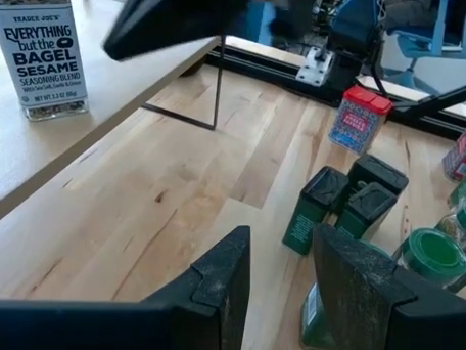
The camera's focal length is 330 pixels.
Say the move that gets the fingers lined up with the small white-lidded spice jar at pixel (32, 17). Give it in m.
0.132m left / 0.079m up

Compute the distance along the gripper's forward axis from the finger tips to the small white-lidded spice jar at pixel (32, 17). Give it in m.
0.107m

